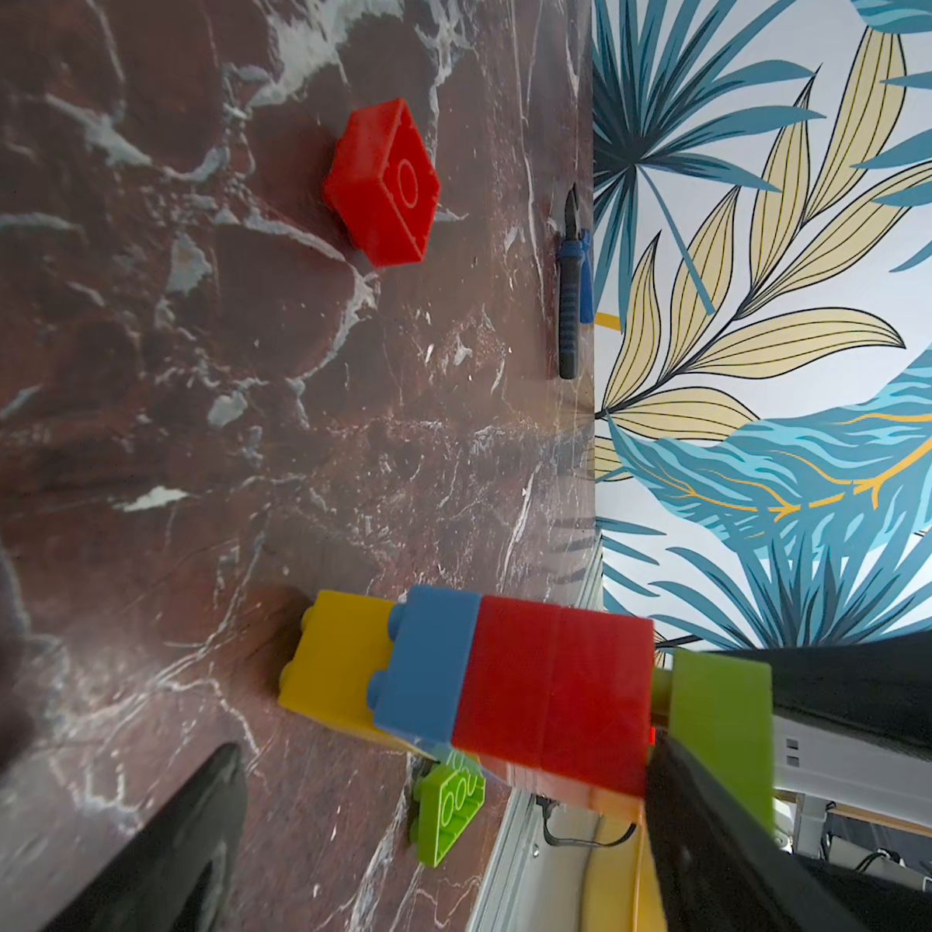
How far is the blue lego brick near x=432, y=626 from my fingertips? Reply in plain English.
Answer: The blue lego brick near x=432, y=626 sits 3.3 centimeters from the gripper's fingertips.
